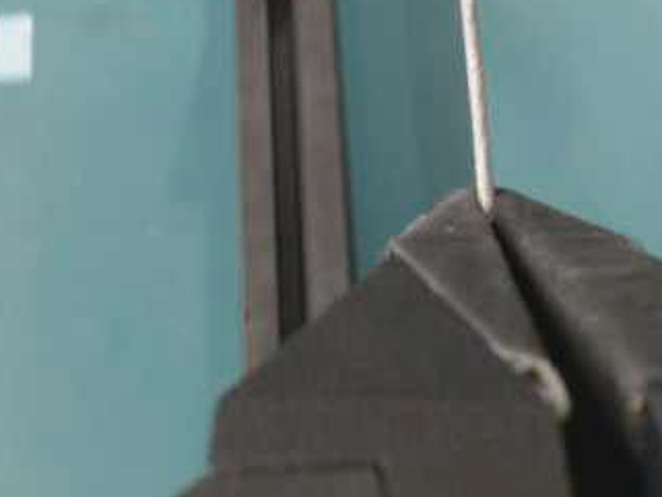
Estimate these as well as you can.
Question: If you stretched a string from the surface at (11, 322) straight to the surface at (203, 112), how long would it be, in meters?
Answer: 0.062

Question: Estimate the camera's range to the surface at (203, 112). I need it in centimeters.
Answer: 29.6

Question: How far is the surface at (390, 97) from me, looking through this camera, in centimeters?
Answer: 29.3

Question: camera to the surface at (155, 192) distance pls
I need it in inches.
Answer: 11.3

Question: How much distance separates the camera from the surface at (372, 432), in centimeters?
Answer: 8.2

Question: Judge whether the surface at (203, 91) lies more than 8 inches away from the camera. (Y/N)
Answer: Y.

